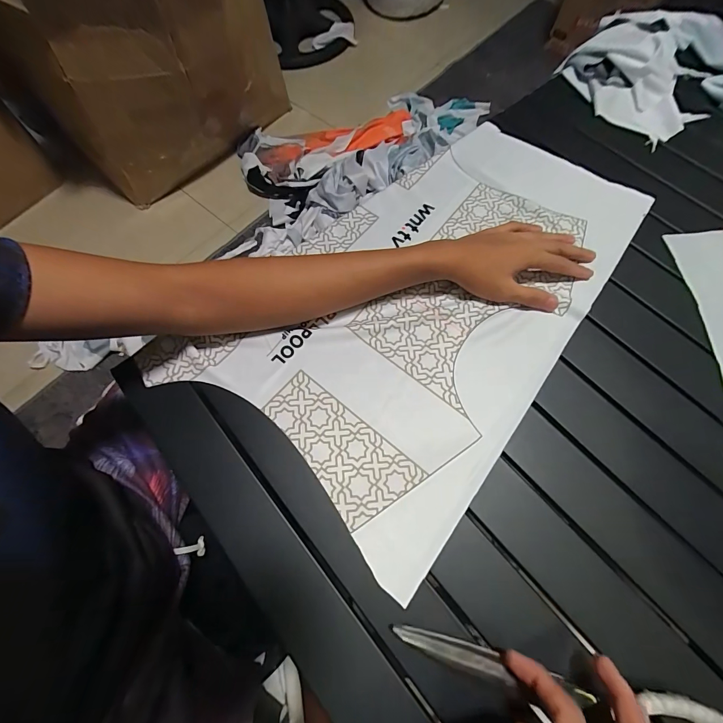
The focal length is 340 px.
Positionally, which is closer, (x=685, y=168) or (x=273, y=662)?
(x=685, y=168)

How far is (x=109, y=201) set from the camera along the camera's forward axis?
0.99 metres

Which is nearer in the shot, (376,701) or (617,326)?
(376,701)

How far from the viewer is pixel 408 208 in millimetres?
405

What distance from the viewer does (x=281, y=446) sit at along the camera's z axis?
0.31m

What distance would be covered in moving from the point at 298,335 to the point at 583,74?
571 mm

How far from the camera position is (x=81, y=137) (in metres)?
0.88

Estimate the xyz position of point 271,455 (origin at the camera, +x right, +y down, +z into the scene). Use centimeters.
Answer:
(-8.1, 8.4, 30.5)

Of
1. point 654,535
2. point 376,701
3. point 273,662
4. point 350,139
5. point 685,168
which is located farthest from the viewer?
point 350,139

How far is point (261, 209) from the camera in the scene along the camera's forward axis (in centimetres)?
98.8

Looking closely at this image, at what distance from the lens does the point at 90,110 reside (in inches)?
29.32

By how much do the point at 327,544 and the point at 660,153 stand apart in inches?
24.41

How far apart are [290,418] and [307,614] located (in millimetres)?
153

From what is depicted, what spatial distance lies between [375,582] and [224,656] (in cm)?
27.6

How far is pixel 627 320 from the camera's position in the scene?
1.182ft

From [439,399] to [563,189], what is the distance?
317 mm

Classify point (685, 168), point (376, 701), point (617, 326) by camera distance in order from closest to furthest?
point (376, 701) < point (617, 326) < point (685, 168)

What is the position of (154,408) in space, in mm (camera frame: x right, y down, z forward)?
(-198, 45, 327)

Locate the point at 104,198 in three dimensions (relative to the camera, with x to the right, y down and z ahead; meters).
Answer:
(-0.740, -0.469, 0.986)

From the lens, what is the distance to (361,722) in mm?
239

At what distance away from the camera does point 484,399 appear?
1.060 feet

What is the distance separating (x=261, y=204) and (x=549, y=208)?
83.3 cm

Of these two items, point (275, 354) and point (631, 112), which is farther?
point (631, 112)
